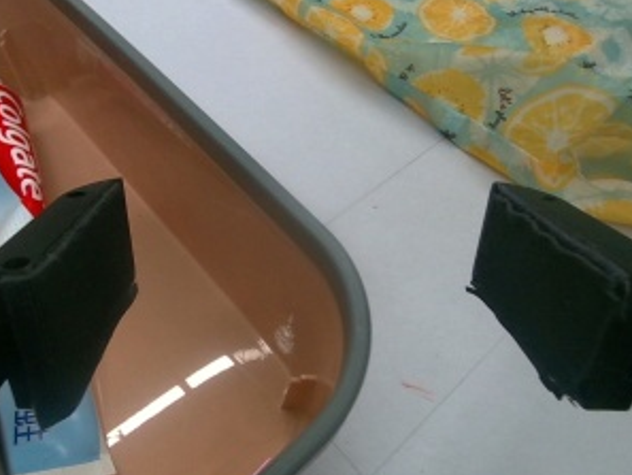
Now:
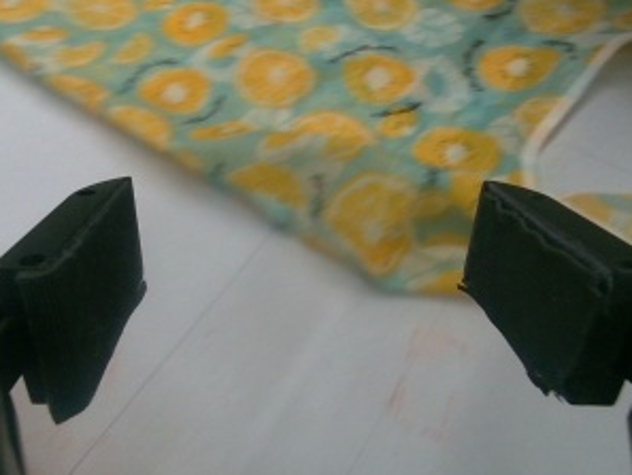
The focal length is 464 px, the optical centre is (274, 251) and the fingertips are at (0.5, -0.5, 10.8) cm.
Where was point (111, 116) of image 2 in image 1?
[306, 17]
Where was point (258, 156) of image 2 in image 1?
[455, 61]
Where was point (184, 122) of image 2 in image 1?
[371, 35]
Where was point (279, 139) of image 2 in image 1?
[477, 49]
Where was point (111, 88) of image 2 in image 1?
out of view
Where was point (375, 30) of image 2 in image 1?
out of view
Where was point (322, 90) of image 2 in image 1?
[501, 34]
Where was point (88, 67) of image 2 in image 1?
out of view
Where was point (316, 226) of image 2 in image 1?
[489, 137]
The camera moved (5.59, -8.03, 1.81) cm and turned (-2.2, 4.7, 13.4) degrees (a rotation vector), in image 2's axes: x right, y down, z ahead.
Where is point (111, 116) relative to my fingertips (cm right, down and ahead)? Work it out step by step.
Same point in image 1: (306, 17)
Lens distortion: small
Corrected for the turn = (306, 17) rotated by (2.2, -4.7, -13.4) degrees = (210, -3)
Parallax in y = -3 - 116 = -119 px
Pixels from centre = -3 - 251 = -254 px
Depth = (focal length * move down - pixels from centre * move ahead) / parallax = (464 * (-8.03) - (-254) * 1.81) / (-119) = (-3725.92 - (-459.74)) / (-119) = -3266.18 / (-119) = 27.4 cm
Right of the camera = (x - centre x) * depth / focal length = (111 - 274) * 27.4 / 464 = -9.6 cm
Down from the camera = (y - centre y) * depth / focal length = (116 - 251) * 27.4 / 464 = -8.0 cm
Offset = (right, down, depth) - fingertips = (-9.6, -8.0, 27.4) - (0.5, -0.5, 10.8) = (-10.1, -7.5, 16.6) cm
Is that point where the fingertips would close? no
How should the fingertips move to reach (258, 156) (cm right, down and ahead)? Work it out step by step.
Same point in image 1: (455, 61)
Lens distortion: small
Corrected for the turn = (455, 61) rotated by (2.2, -4.7, -13.4) degrees = (365, 12)
Parallax in y = 12 - 156 = -144 px
Pixels from centre = 12 - 251 = -239 px
Depth = (focal length * move down - pixels from centre * move ahead) / parallax = (464 * (-8.03) - (-239) * 1.81) / (-144) = (-3725.92 - (-432.59)) / (-144) = -3293.33 / (-144) = 22.9 cm
Right of the camera = (x - centre x) * depth / focal length = (258 - 274) * 22.9 / 464 = -0.8 cm
Down from the camera = (y - centre y) * depth / focal length = (156 - 251) * 22.9 / 464 = -4.7 cm
Offset = (right, down, depth) - fingertips = (-0.8, -4.7, 22.9) - (0.5, -0.5, 10.8) = (-1.3, -4.2, 12.1) cm
Is that point where the fingertips would close? no
